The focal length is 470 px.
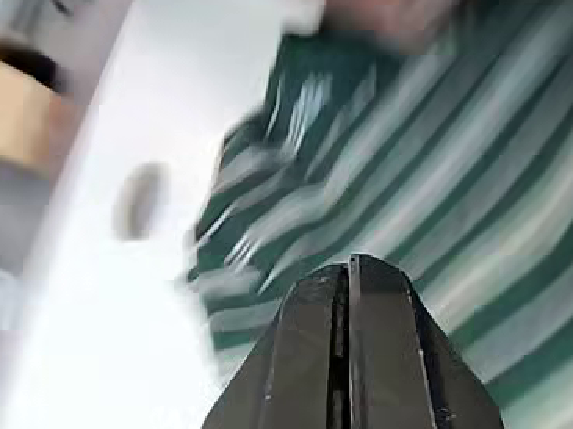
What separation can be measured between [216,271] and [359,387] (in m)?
0.179

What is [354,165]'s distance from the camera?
20.2cm

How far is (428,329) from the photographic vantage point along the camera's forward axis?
6.8cm

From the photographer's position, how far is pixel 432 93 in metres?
0.185

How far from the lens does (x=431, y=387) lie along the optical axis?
59 mm

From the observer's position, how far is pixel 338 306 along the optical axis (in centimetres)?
7.5

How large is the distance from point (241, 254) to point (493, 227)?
0.118 meters

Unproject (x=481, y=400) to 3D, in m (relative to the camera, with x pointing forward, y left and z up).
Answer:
(0.058, -0.025, -0.024)

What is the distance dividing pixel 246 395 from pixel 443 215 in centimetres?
12.2

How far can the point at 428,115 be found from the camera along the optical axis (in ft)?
0.605

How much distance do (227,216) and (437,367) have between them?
0.613ft

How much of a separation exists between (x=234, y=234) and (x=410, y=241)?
9.5 centimetres

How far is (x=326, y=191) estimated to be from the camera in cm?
20.8

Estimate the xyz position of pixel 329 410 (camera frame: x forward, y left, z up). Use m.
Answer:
(0.059, -0.006, -0.025)

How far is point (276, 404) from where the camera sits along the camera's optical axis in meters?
0.059

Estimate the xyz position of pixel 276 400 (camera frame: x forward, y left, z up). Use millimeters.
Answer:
(60, 1, -24)

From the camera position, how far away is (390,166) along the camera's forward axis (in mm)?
190

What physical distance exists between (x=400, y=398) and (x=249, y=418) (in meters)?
0.019
